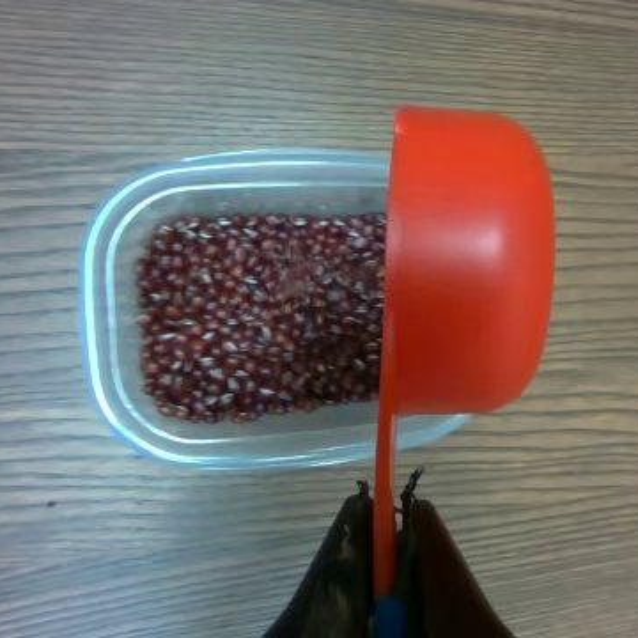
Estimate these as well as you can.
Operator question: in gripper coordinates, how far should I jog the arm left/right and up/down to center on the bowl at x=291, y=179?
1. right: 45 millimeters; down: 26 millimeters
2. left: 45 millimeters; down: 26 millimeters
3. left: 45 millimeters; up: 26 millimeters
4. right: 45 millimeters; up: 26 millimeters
3
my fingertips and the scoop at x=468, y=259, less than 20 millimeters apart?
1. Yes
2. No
2
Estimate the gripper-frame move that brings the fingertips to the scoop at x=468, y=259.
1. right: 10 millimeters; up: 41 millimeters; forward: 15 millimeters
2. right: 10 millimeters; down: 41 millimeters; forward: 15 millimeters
1
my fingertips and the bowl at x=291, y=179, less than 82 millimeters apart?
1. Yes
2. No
2
